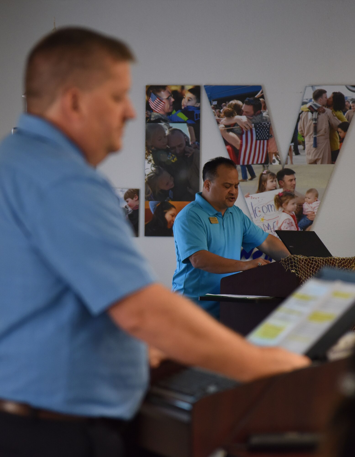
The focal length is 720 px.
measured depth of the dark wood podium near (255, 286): 3.50 m.
